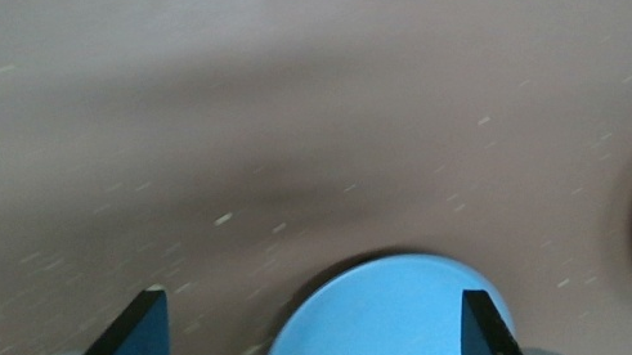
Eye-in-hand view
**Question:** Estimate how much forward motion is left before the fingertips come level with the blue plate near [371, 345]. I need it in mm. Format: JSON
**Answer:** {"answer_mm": 213}

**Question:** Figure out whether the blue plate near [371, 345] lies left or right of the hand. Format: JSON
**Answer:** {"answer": "right"}

